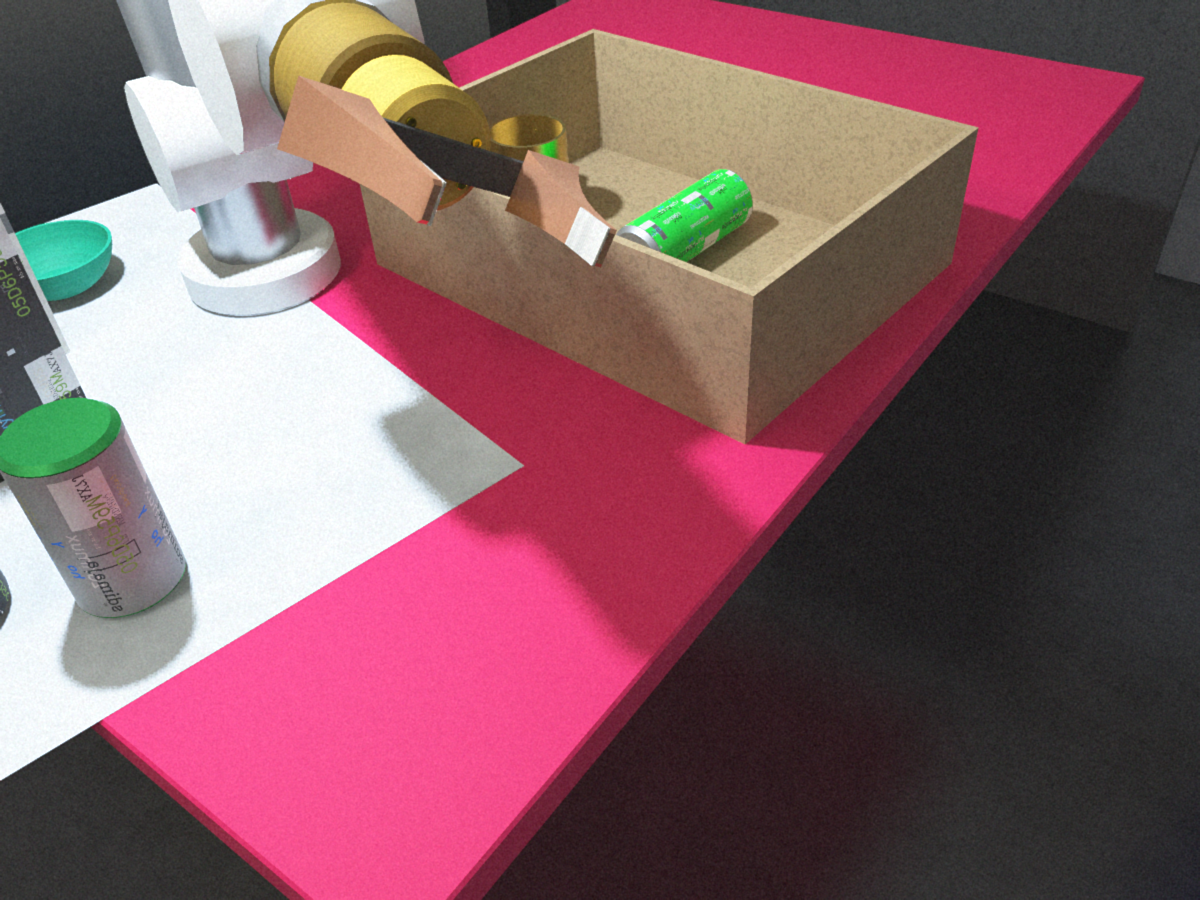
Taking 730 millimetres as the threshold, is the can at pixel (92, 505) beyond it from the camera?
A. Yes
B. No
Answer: B
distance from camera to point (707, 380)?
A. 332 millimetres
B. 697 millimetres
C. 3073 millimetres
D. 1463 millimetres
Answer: B
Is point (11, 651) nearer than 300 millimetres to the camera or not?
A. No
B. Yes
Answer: A
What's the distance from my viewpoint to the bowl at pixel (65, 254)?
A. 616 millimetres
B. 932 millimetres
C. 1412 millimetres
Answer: B
